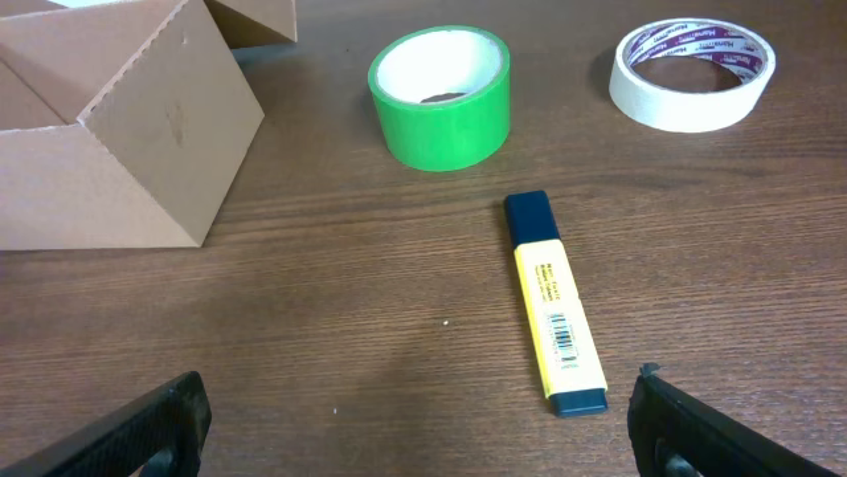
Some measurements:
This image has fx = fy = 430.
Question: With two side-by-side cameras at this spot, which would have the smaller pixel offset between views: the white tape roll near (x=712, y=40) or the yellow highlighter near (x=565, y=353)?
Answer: the white tape roll

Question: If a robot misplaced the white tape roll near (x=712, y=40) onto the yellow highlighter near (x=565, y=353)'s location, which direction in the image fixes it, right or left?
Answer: right

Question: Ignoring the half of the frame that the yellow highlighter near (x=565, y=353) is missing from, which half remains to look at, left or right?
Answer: right

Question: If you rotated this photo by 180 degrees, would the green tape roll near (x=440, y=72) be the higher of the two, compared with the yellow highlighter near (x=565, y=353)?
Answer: no

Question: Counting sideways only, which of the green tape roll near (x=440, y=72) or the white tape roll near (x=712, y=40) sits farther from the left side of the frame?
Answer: the white tape roll

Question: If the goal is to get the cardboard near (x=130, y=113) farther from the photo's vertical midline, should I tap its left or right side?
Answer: right

